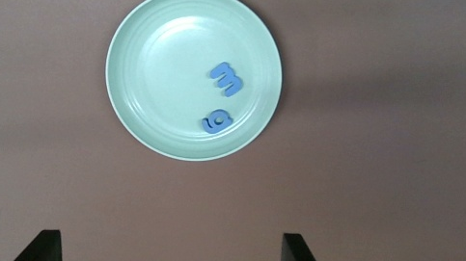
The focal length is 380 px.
Check: the green plate at (164,68) lies to the left of the end effector?
yes

how much further forward from the fingertips to the green plate at (164,68)
288 millimetres

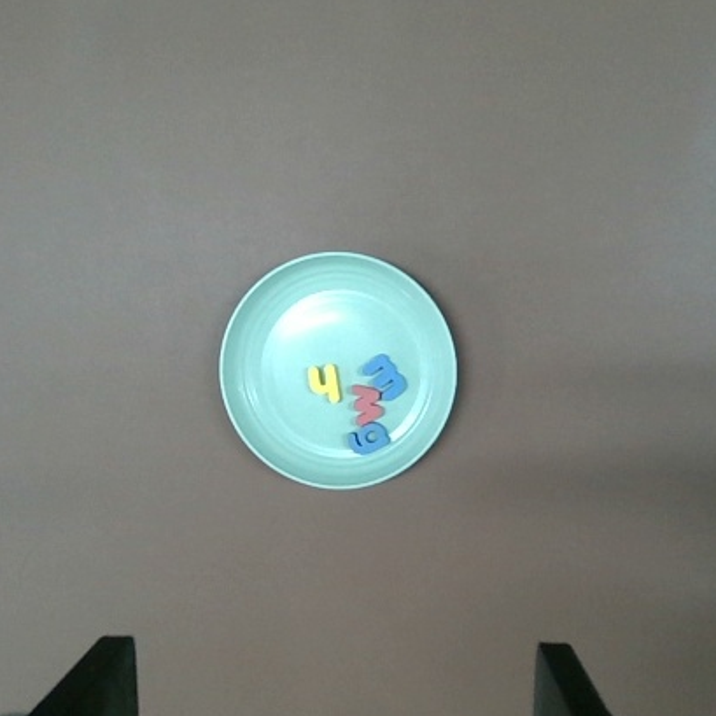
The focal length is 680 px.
Check: the green plate at (287,345) lies to the left of the end effector?
yes

how much further forward from the fingertips to the green plate at (287,345)
432 millimetres

